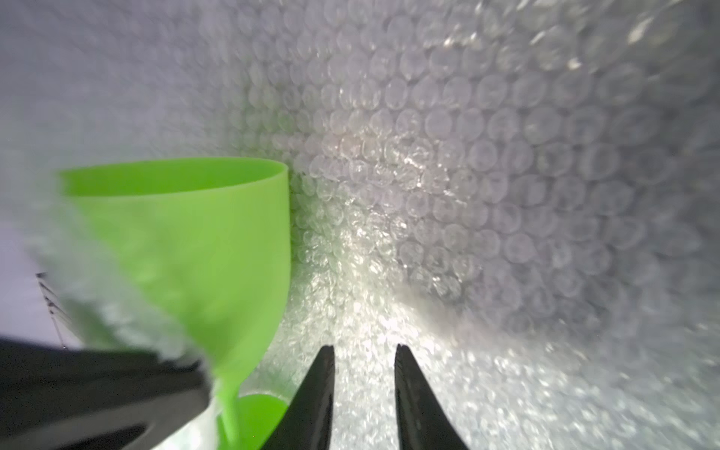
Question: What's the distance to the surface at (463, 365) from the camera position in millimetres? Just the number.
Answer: 117

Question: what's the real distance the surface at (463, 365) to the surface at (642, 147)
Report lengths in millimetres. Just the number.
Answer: 100

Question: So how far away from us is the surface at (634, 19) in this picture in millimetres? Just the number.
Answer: 68

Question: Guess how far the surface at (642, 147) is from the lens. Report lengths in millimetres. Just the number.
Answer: 74

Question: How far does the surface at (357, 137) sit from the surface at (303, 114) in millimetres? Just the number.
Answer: 30

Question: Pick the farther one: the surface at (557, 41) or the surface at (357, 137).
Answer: surface at (357, 137)

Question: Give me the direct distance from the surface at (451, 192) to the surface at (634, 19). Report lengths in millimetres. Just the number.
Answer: 65

